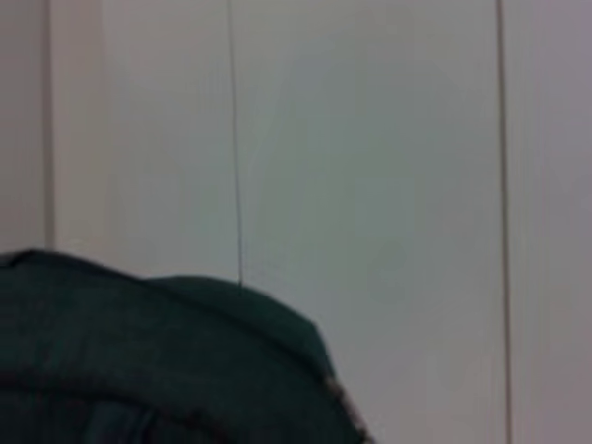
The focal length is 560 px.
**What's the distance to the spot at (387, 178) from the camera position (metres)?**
roughly 0.560 metres

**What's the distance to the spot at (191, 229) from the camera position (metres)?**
roughly 0.847 metres

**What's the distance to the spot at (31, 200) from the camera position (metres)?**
roughly 1.388 metres

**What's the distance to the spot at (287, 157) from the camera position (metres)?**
roughly 0.675 metres

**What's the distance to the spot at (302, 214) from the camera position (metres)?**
roughly 0.656 metres

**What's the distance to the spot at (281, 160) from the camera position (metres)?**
roughly 0.683 metres

